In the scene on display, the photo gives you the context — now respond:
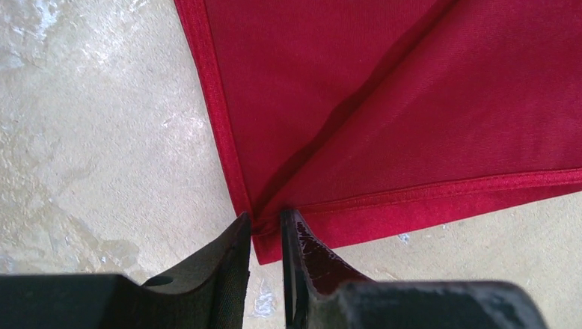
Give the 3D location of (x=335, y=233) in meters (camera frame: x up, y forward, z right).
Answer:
(-0.035, 0.164, 0.022)

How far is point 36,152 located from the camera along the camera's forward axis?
137 mm

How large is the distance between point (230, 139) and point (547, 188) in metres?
0.165

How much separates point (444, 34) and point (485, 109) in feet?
0.137

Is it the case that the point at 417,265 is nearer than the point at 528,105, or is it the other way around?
the point at 528,105

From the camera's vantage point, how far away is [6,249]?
15.5cm

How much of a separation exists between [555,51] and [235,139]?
0.144 metres

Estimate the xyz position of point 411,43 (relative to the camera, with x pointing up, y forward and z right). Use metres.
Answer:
(0.050, 0.133, 0.050)

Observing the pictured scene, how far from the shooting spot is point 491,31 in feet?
0.430

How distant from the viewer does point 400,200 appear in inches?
6.26

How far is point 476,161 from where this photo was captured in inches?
6.15

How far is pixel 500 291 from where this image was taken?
1.34 inches

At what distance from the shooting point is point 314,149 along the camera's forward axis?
0.481 feet

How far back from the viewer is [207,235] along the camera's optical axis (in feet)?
0.532

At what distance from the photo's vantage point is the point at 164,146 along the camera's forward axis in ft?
0.464

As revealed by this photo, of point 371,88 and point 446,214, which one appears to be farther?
point 446,214

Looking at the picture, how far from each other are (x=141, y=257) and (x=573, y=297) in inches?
10.44

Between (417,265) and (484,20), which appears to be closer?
(484,20)

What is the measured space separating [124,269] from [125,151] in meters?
0.068

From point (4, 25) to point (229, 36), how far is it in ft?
0.271

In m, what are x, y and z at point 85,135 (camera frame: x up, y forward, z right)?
(0.012, 0.136, -0.088)

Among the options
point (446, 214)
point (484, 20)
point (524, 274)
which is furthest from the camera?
point (524, 274)

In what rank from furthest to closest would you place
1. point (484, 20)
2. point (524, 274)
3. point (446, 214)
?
point (524, 274)
point (446, 214)
point (484, 20)
